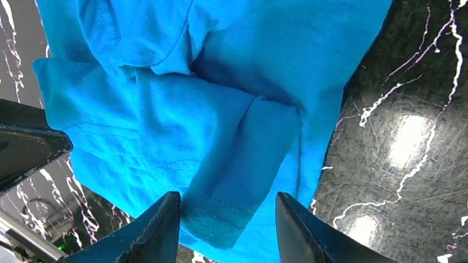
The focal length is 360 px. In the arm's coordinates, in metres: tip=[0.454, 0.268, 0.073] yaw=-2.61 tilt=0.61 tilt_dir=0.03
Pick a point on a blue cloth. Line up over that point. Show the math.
Blue cloth: pixel (207, 48)
Going straight down, the gripper lands at: (226, 198)
Gap right in the picture ≈ -0.032 m
Gap up in the picture ≈ 0.049 m
Picture right, in the arm's axes = (cos(yaw), sin(yaw)) = (cos(-2.61), sin(-2.61)) = (-0.862, -0.507)
Picture up, in the arm's axes = (-sin(yaw), cos(yaw)) = (0.507, -0.862)
Move = gap right × picture right + gap up × picture up = -0.032 × (-0.862, -0.507) + 0.049 × (0.507, -0.862) = (0.052, -0.026) m
New position = tip + move = (0.454, 0.268) + (0.052, -0.026) = (0.506, 0.242) m
Length of the move = √(0.052² + (-0.026)²) = 0.058 m
Lined up before the move (within 0.02 m)? 0.058 ≥ 0.02, so no
